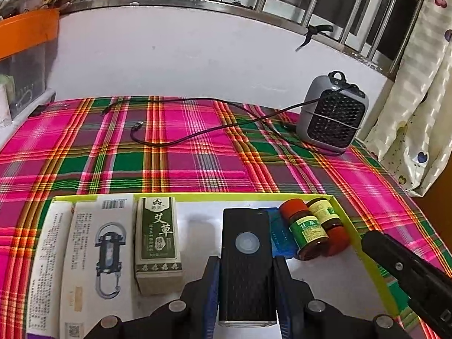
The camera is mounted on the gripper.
Q1. From this photo, how wide is the black box at (246, 261) in mm?
A1. 27

Q2. Not the pixel distance, the real one: how far is the black box at (246, 261) from the tray at (193, 197) in mm?
A2. 95

Q3. Which is at less depth: the tray at (193, 197) or the black box at (246, 261)?
A3. black box

